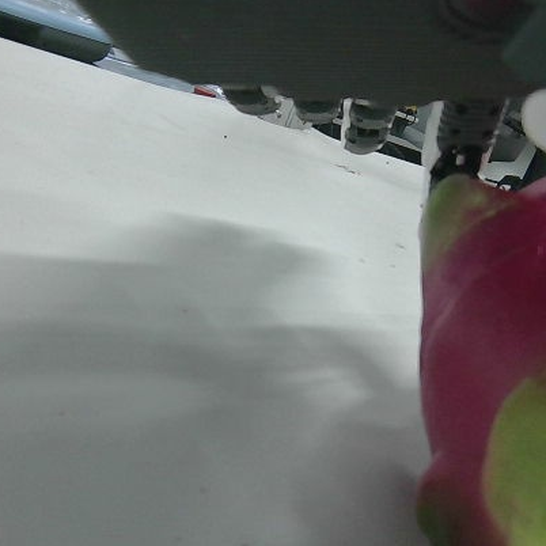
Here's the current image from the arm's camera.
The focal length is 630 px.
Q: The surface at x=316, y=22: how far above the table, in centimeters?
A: 9.8 centimeters
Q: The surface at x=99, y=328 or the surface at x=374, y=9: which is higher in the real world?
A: the surface at x=374, y=9
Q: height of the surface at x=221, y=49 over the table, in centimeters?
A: 9.0 centimeters
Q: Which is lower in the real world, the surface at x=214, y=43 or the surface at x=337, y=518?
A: the surface at x=337, y=518
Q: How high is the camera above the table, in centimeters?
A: 9.8 centimeters
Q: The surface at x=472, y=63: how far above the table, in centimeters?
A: 10.2 centimeters
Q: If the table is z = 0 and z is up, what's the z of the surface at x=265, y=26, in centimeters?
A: 9.5 centimeters
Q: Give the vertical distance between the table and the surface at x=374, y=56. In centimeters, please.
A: 9.8 centimeters
